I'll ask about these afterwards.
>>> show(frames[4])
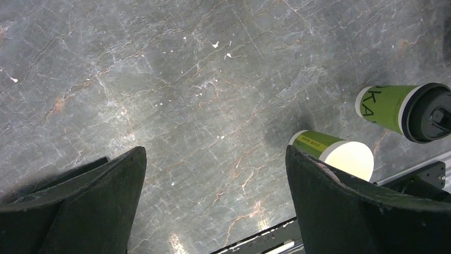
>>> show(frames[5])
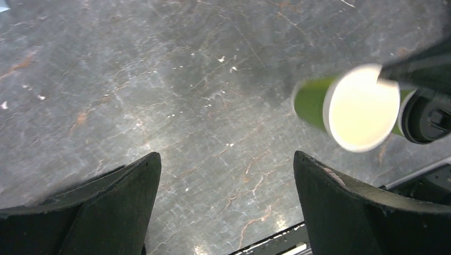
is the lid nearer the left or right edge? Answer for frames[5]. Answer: right
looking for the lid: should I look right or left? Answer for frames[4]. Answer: right
